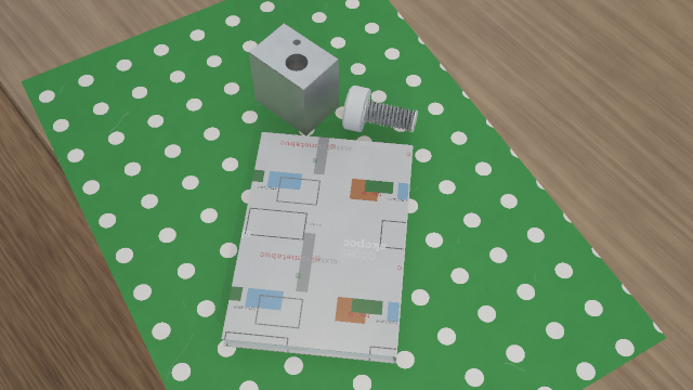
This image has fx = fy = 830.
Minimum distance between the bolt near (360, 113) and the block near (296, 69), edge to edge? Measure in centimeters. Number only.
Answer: 1
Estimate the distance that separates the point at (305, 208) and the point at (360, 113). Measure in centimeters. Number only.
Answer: 9
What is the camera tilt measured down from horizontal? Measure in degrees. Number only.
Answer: 58
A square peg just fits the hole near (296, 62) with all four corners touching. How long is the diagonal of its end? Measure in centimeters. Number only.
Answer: 2
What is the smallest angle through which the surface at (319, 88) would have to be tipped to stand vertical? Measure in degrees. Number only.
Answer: 0
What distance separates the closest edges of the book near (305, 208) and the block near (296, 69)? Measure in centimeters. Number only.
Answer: 1
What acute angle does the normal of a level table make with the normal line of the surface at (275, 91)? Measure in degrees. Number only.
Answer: 90
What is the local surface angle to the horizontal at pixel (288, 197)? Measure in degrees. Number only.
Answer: 0
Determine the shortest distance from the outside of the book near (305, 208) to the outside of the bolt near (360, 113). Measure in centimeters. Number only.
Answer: 1
